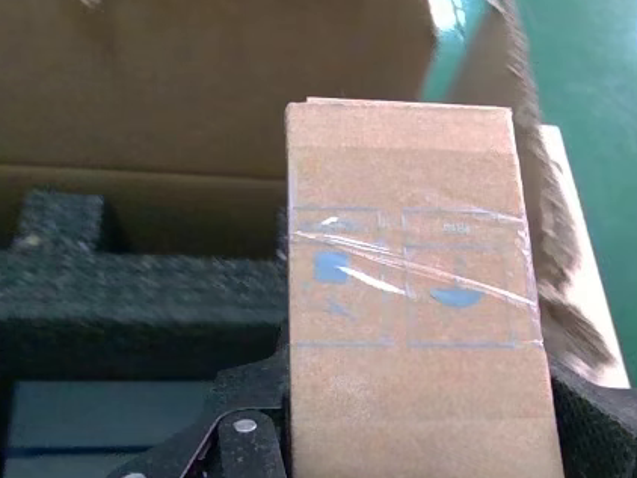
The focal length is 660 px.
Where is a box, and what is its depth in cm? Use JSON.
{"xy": [426, 462], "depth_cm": 12.0}
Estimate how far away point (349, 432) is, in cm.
12.0
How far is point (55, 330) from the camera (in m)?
0.338
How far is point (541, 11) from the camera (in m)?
1.705
